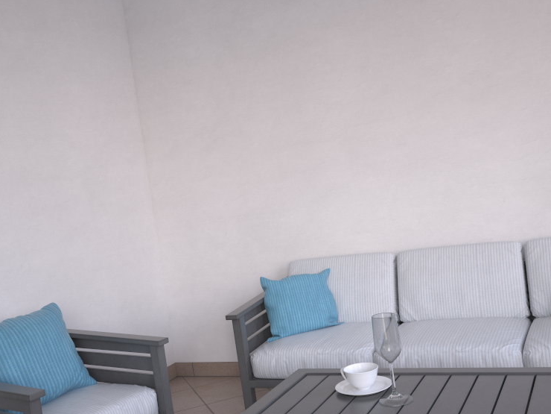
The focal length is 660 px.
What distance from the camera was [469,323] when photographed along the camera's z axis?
130 inches

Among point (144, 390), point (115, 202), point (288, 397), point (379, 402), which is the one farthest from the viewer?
point (115, 202)

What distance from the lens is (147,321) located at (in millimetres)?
4446

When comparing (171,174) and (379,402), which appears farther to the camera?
(171,174)

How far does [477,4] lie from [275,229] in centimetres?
179

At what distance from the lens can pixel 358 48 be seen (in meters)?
3.89

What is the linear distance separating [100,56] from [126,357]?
2.08 metres

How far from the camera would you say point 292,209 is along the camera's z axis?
418 centimetres

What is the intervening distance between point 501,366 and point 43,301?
2.39 metres

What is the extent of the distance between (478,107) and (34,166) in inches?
98.4

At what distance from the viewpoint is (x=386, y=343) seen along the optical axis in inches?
85.5

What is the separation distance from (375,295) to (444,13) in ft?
5.28

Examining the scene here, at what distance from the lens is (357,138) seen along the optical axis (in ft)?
13.0

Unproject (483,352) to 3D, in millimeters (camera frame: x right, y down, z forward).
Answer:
(915, 638, 2957)

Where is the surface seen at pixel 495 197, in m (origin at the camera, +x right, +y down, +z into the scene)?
(1.20, -0.05, 3.64)

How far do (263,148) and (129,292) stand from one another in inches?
50.7

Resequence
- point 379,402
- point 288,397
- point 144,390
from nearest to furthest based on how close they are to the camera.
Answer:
point 379,402, point 288,397, point 144,390

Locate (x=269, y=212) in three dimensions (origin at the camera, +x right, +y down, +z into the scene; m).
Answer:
(-0.04, 0.03, 4.25)

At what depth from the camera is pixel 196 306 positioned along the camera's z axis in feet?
15.0

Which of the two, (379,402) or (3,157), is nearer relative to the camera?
(379,402)

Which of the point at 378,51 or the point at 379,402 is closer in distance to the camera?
the point at 379,402

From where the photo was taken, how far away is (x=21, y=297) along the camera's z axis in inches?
139

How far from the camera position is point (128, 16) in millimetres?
4583
